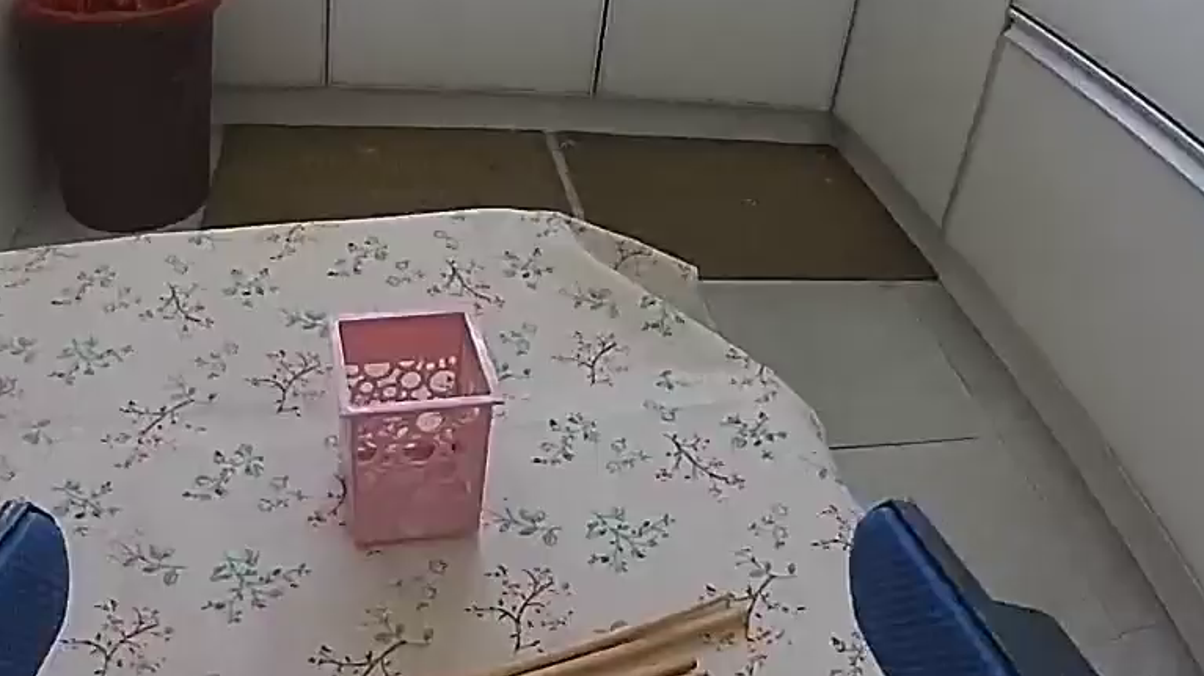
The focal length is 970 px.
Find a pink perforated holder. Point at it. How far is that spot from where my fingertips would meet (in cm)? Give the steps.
Where the fingertips would meet: pixel (464, 500), depth ~ 13.1 cm
Pink perforated holder: pixel (416, 370), depth ~ 52.2 cm
Ahead = object depth - fingertip depth = 52.2 - 13.1 = 39.1 cm
Right of the fingertips ~ -2.7 cm
Down from the fingertips ~ 3.2 cm
Distance = sqrt(ahead**2 + right**2 + down**2) = sqrt(39.1**2 + (-2.7)**2 + 3.2**2) = 39.3 cm
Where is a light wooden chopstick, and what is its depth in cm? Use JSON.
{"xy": [721, 610], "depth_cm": 47.1}
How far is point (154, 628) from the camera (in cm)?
43.5
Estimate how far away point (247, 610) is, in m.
0.452
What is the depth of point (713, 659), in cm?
44.4
